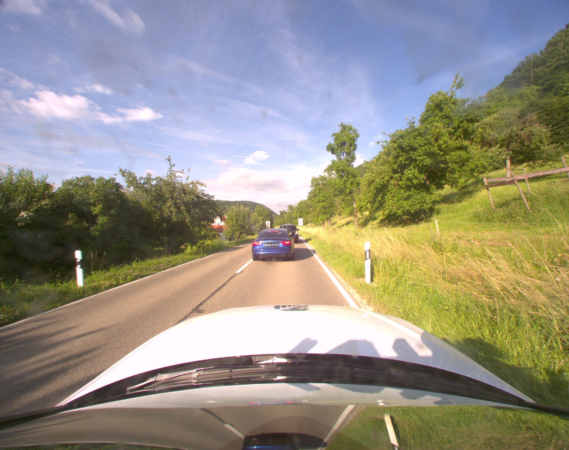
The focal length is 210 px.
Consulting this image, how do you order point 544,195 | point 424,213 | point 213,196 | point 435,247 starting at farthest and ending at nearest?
point 213,196 > point 424,213 > point 544,195 > point 435,247

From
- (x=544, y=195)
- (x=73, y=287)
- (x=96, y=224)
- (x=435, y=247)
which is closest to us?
(x=73, y=287)

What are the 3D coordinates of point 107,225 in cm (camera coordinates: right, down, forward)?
(-761, 8, 894)

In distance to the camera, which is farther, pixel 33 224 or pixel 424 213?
pixel 424 213

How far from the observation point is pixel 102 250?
8880 millimetres

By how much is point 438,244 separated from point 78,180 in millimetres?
13218

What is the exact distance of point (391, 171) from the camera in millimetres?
14577

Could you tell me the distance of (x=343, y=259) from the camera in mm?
7891

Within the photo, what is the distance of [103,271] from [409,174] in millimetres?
15640

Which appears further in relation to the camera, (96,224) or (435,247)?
(96,224)

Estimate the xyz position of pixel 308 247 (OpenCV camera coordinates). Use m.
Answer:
(1.36, 1.59, 14.78)

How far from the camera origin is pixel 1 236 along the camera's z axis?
22.4ft

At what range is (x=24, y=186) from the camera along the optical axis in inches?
283

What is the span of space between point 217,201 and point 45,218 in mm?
11941

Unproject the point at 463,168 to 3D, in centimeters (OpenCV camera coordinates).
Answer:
(1192, -372, 1447)

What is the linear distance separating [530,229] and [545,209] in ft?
5.81

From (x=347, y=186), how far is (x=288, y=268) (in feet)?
41.3

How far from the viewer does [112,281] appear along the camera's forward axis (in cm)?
613

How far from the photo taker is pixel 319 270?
23.2ft

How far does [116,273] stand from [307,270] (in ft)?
20.3

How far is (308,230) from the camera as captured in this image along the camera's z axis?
113ft

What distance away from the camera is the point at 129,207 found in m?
10.2

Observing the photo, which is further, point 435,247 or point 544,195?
point 544,195
